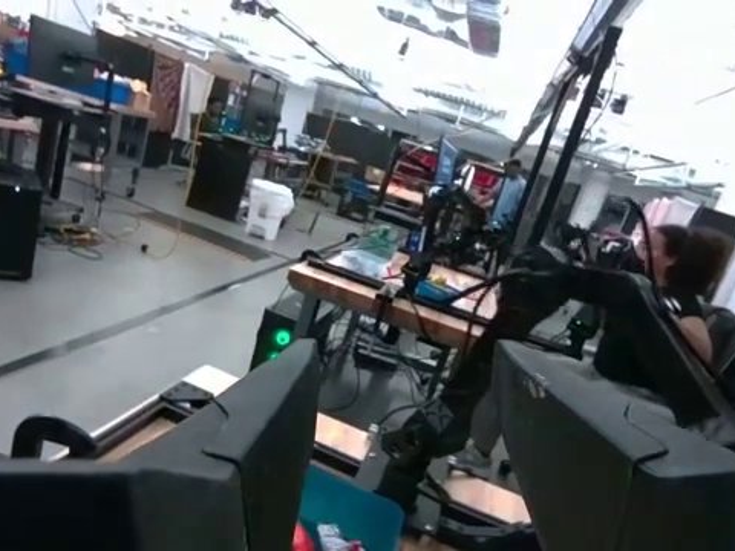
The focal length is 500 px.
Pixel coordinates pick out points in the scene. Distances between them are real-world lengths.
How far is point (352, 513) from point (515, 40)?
5257 mm

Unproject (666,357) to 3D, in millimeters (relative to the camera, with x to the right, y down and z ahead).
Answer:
(277, 76, 457)

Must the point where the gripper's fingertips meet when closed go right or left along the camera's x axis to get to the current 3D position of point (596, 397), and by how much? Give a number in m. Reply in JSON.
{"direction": "right", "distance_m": 0.026}

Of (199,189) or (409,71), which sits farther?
(199,189)

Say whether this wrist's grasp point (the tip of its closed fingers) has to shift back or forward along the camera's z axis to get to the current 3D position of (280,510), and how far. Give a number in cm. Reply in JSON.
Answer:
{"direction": "back", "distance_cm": 3.4}

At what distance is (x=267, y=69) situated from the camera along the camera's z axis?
5.466m

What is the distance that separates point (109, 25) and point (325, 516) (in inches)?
228.55

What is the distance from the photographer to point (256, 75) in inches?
212.59

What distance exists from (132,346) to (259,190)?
125.02 inches

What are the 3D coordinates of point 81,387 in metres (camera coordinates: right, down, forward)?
(-1.259, 0.496, 2.162)

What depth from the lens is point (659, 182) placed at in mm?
4785

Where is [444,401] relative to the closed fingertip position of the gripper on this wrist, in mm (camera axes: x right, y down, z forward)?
(89, 141, 522)

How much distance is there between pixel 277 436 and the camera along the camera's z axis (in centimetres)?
7.1

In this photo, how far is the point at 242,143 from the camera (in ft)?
18.333

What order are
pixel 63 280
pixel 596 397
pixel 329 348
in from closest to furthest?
1. pixel 596 397
2. pixel 329 348
3. pixel 63 280

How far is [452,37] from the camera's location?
5.037 metres

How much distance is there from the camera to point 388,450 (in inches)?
26.48

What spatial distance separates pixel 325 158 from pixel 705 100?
3709mm

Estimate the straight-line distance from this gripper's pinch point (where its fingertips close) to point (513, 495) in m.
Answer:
0.806

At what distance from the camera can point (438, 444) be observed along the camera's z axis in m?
0.626

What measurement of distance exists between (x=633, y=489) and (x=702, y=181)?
5.594 metres

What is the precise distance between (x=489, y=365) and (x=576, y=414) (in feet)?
1.797

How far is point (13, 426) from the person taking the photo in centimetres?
181.5

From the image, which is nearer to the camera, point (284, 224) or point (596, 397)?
point (596, 397)

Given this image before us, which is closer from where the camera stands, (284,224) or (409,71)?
(409,71)

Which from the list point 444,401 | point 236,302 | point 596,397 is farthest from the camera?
point 236,302

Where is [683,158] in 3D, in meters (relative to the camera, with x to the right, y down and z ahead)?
(2.970, -1.100, 4.643)
